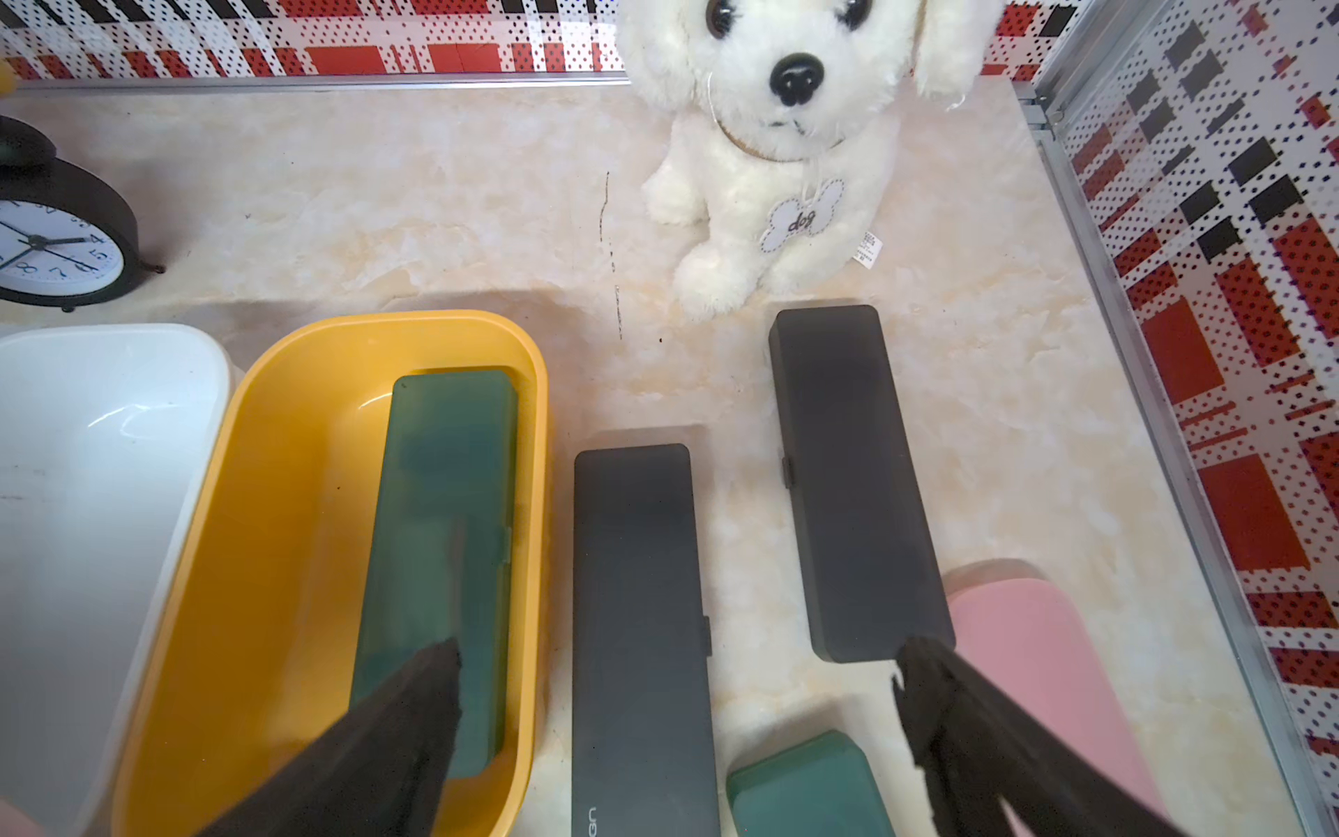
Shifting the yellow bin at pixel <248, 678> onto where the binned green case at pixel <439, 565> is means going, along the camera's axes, 8.9 cm right, 4.8 cm up and 1.5 cm forward.
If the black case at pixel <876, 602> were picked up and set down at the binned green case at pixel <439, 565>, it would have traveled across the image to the left.
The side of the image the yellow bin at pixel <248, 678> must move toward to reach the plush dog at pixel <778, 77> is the right.
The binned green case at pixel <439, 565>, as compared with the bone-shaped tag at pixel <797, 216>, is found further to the left in the image.
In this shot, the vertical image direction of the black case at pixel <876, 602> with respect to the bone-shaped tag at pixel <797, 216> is down.
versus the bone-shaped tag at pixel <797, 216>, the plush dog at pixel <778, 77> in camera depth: closer
